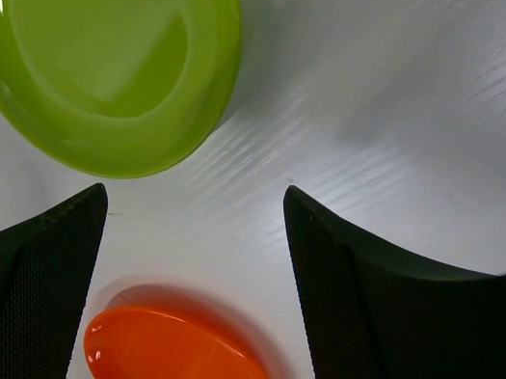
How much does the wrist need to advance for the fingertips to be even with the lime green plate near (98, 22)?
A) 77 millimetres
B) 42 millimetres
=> A) 77 millimetres
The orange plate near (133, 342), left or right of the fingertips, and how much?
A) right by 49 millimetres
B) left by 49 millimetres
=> B) left by 49 millimetres
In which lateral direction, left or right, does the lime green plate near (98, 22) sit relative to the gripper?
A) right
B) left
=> B) left
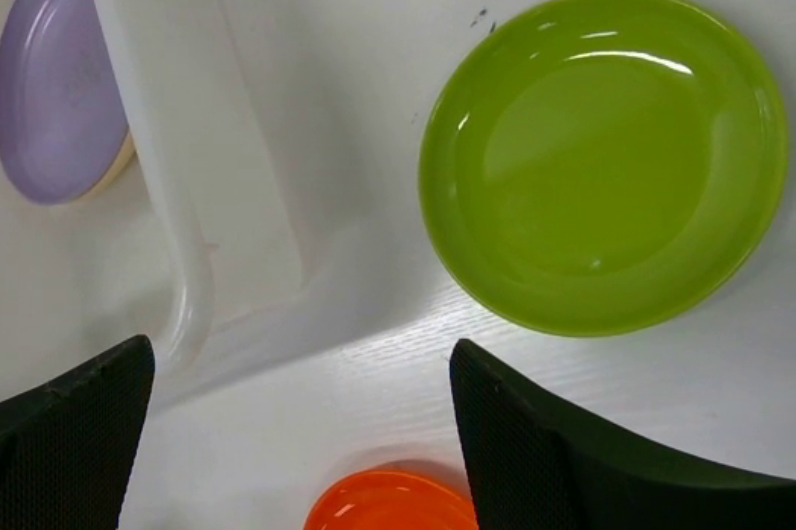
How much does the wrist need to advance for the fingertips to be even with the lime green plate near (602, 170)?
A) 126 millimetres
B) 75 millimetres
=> A) 126 millimetres
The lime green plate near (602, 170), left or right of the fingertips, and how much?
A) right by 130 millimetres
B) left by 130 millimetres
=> A) right by 130 millimetres
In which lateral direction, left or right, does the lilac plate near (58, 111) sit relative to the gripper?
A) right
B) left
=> B) left
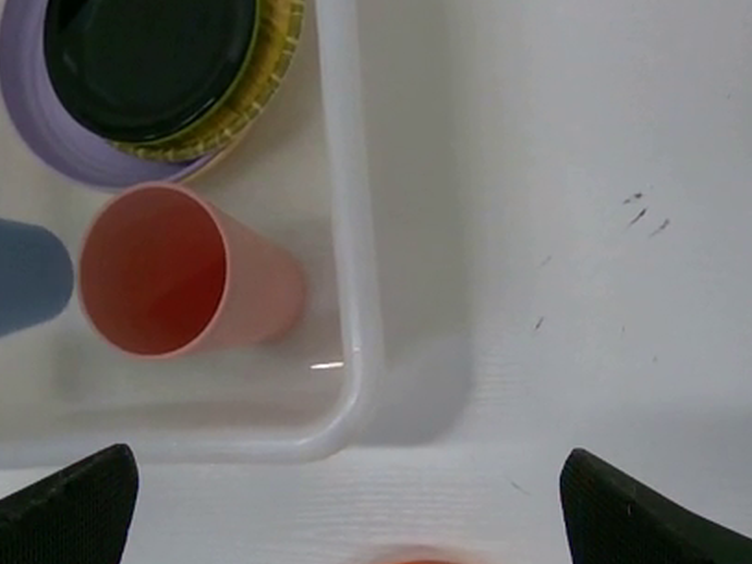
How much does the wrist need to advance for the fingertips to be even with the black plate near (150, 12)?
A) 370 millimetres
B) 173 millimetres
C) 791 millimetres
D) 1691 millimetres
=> A) 370 millimetres
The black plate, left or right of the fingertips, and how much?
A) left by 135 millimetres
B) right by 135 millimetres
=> A) left by 135 millimetres
